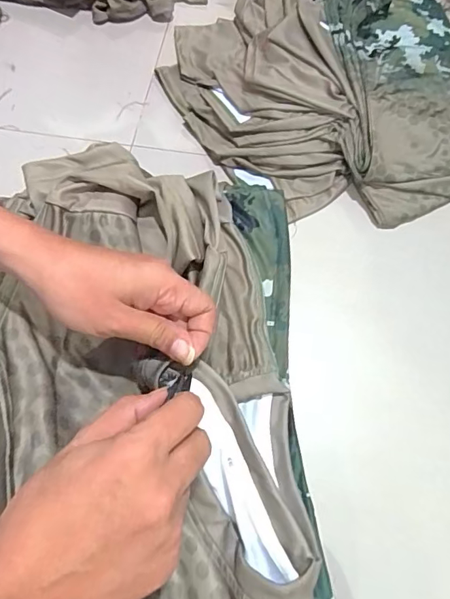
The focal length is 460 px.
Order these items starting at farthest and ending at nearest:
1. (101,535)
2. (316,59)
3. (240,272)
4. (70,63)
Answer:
(70,63)
(316,59)
(240,272)
(101,535)

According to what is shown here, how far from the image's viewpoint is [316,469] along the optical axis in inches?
22.30

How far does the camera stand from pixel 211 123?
2.197 feet

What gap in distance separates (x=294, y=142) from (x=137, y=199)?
313 millimetres

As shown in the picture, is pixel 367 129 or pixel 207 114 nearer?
pixel 367 129

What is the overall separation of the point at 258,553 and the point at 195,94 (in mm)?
610

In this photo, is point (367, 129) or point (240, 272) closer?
point (240, 272)

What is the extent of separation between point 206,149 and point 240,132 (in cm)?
5.7

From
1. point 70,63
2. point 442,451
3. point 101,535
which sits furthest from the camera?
point 70,63

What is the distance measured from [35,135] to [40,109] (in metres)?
0.054

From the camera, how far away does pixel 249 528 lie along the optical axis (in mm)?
384

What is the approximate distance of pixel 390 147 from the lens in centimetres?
62.5

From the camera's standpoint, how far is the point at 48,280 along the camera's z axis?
0.324 m

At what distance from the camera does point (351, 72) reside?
0.624 metres

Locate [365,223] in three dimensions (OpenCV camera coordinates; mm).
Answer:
(200, -113, 642)

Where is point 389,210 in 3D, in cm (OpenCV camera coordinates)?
(23.1, -12.9, 62.9)

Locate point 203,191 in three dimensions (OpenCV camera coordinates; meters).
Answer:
(-0.021, -0.109, 0.446)

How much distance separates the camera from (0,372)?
0.360m

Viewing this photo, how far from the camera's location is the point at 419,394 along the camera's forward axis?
587 millimetres

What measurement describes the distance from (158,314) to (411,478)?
0.369 m

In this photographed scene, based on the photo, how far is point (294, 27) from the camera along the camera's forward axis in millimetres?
641

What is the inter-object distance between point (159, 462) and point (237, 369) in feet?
0.631

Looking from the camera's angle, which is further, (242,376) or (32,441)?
(242,376)
